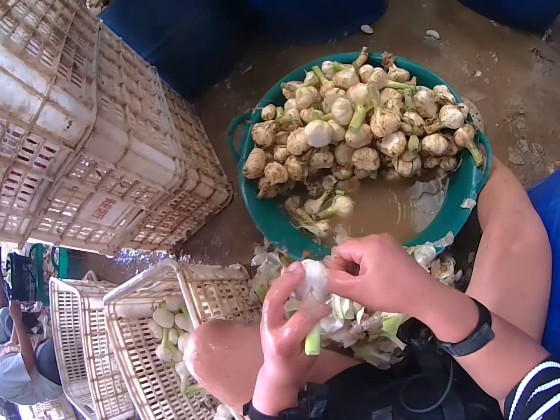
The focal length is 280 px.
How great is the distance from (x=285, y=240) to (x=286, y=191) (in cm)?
15.0

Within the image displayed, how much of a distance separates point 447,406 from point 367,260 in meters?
0.24

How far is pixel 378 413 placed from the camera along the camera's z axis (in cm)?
27.5

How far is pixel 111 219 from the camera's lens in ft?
1.81

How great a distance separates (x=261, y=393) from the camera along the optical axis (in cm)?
27.8

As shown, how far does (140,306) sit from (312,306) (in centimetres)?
74.1

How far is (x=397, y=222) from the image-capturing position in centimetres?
59.8

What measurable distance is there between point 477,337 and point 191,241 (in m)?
0.85

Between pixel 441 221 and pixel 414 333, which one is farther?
pixel 441 221

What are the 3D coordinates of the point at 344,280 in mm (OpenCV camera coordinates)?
(60, 68, 251)

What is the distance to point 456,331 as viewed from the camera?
20.7cm

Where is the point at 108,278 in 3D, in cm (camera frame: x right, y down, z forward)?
(-81.2, 29.4, 106.3)

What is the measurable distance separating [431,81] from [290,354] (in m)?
0.64

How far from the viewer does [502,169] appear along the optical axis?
412mm

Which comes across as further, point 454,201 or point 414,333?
point 454,201

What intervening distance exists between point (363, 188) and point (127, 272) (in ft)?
3.22

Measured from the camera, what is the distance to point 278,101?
0.67 m

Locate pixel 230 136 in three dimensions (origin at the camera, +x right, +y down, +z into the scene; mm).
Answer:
(-125, -180, 658)

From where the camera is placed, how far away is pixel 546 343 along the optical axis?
0.23m

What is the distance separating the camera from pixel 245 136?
2.273ft
